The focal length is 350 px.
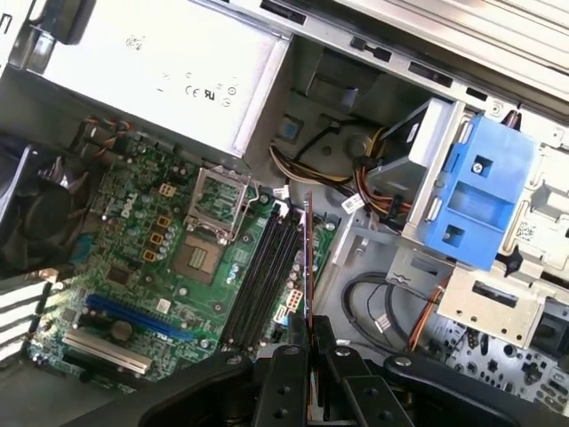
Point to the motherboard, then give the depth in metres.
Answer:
(159,240), 0.345 metres

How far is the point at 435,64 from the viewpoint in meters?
0.199

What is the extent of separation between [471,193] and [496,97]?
0.188 feet

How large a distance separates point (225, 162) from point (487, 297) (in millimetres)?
209

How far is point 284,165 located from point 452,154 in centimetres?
16.9

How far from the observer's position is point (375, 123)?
34.2 centimetres

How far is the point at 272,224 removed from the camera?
1.134 ft

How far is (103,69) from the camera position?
8.15 inches

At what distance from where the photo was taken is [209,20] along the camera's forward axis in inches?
8.16

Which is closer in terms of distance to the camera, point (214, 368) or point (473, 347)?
point (214, 368)

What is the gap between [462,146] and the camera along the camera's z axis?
0.205 m

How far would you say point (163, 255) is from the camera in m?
0.345

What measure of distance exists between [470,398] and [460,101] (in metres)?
0.171

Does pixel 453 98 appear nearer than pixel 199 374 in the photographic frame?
No

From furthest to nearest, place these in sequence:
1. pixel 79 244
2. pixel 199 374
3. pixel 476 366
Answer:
pixel 79 244
pixel 476 366
pixel 199 374

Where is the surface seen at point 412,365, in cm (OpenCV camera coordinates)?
(3.8, 4.4, 10.5)

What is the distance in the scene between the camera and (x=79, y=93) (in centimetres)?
21.3

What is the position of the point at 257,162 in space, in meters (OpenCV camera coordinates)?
(-0.023, -0.046, 0.291)
